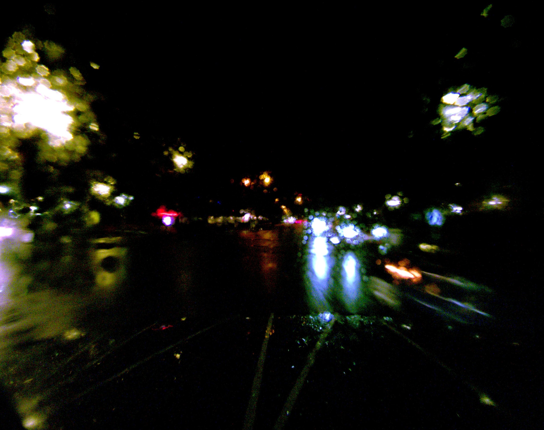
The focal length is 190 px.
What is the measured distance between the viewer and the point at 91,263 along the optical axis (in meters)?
7.57

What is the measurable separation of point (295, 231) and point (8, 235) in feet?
85.4

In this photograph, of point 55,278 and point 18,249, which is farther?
point 18,249

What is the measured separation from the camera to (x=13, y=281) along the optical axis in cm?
553

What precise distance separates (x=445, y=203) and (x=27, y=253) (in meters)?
88.7

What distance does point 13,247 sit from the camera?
12.5m

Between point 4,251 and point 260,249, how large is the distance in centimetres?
1486

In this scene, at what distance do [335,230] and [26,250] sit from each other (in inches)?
708

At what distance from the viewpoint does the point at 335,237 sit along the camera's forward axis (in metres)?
10.7

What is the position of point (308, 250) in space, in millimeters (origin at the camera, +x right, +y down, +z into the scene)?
(1598, 1511, 8680)

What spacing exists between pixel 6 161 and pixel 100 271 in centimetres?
7003

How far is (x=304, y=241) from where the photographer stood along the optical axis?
40.0ft

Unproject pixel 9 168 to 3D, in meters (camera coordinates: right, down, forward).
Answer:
(-61.69, -11.50, 44.79)

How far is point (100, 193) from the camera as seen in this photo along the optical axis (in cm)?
5109

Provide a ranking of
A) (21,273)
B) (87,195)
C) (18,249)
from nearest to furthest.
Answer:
(21,273) → (18,249) → (87,195)

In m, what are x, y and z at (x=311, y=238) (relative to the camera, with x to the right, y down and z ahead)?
(2.88, 1.59, 14.34)

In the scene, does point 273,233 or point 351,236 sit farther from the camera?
point 273,233

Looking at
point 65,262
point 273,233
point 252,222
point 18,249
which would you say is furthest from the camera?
point 252,222

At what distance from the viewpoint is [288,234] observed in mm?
18070

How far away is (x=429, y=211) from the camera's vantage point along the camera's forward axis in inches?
2572

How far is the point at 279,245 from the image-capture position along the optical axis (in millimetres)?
11029

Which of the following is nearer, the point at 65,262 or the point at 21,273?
the point at 21,273

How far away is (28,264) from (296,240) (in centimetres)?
1257
